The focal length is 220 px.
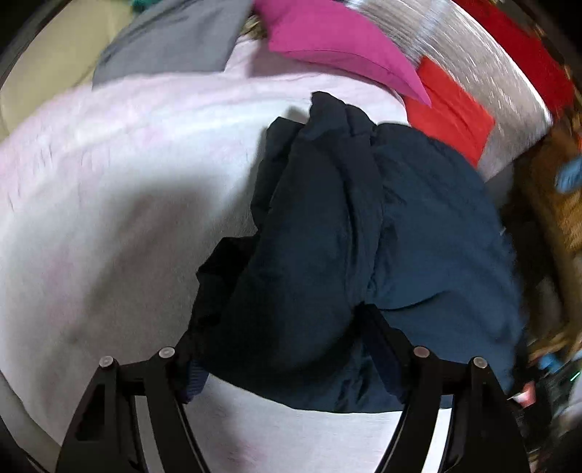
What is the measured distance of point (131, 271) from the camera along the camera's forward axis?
0.12 meters

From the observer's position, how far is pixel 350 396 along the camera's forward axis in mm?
98

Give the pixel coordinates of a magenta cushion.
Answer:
[338,47]

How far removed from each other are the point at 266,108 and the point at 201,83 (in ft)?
0.43

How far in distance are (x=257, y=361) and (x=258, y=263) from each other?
0.04 meters

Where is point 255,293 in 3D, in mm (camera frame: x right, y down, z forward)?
(-15, 19, 94)

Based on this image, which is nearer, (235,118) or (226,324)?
(226,324)

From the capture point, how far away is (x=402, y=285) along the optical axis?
0.418 ft

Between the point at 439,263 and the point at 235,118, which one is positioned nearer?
the point at 439,263

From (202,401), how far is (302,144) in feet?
0.57

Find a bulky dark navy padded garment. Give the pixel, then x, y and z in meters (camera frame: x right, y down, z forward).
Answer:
(363, 237), at (0.039, -0.007, 0.114)

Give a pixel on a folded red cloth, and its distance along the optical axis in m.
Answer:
[447,112], 0.505 m

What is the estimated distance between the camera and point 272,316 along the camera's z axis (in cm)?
9.1

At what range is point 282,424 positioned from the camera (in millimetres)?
108

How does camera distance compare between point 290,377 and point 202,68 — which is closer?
point 290,377

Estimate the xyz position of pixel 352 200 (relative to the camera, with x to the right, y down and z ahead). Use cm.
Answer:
(3.4, -2.7, 11.7)

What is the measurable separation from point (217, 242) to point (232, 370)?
0.09 metres

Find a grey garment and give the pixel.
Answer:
(170, 39)

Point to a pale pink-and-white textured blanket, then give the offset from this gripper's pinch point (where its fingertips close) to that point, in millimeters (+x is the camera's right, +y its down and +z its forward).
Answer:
(108, 181), offset (-149, -91, 2)

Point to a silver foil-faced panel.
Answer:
(429, 47)

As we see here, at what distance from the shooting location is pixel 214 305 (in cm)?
10.3

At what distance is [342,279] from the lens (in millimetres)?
105

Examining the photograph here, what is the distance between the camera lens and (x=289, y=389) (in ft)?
0.28
